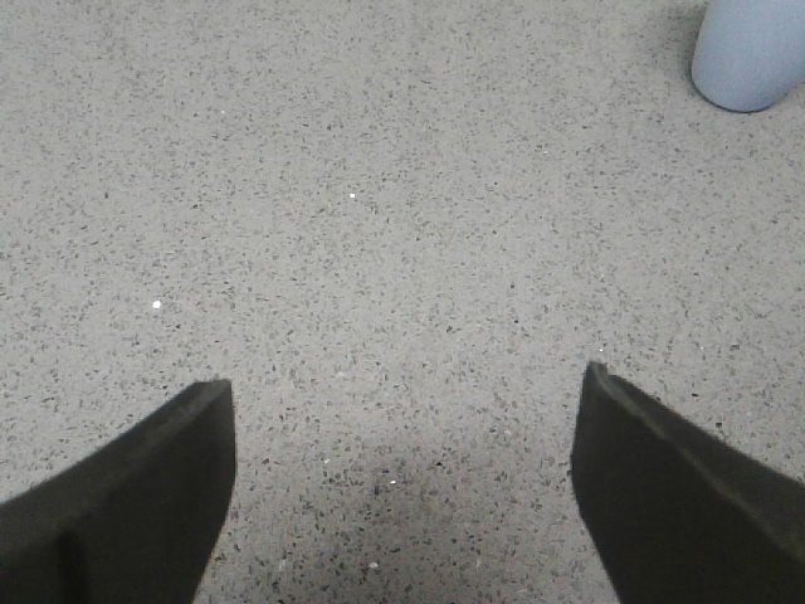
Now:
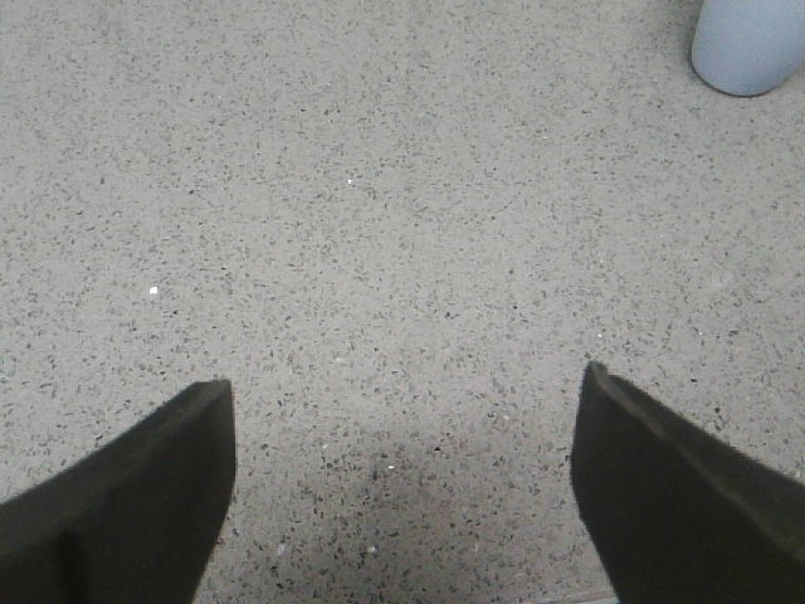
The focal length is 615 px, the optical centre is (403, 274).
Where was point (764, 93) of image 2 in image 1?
[763, 109]
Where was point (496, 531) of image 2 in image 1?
[498, 547]
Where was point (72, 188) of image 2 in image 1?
[76, 202]
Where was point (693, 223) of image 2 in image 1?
[694, 237]
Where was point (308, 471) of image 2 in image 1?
[310, 486]
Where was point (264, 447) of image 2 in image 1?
[266, 462]
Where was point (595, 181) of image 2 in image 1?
[596, 196]
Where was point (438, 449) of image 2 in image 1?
[440, 464]
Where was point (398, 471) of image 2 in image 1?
[399, 486]
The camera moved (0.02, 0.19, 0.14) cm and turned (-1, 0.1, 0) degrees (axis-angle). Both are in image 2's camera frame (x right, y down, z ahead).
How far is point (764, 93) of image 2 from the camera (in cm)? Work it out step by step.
In image 1: (763, 109)
Lens distortion: small
Corrected for the turn = (763, 109) rotated by (1, -0.1, 0) degrees = (763, 98)
Shift in y = 98 − 93 = 5 px, too small to triangulate
Estimated depth ≈ 37.0 cm
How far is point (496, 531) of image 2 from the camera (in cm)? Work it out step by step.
In image 1: (498, 547)
Lens distortion: small
Corrected for the turn = (498, 547) rotated by (1, -0.1, 0) degrees = (496, 534)
Shift in y = 534 − 531 = 3 px, too small to triangulate
Estimated depth ≈ 25.6 cm
